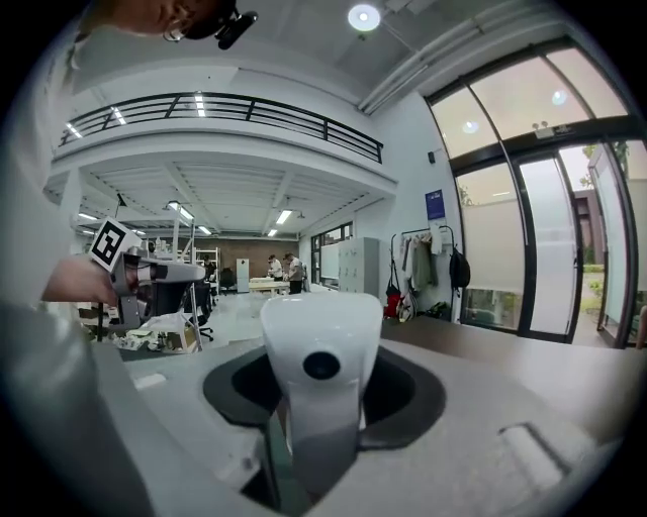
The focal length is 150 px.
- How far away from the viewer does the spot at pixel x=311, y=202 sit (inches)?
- From the lens, the spot at pixel x=311, y=202 is about 140.5 inches away.
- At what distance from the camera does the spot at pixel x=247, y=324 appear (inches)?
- The distance between the lens and the spot at pixel x=247, y=324 is 113.0 inches.
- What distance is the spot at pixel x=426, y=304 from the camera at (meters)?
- In this image, the depth of the spot at pixel x=426, y=304 is roughly 2.064 meters.
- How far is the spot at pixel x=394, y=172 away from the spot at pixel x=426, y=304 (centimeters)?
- The straight-line distance between the spot at pixel x=394, y=172 and the spot at pixel x=426, y=304 is 237.9 centimeters.
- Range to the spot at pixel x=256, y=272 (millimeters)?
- Measured from the camera, the spot at pixel x=256, y=272 is 5711 millimeters away.
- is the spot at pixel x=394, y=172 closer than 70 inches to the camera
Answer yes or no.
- no
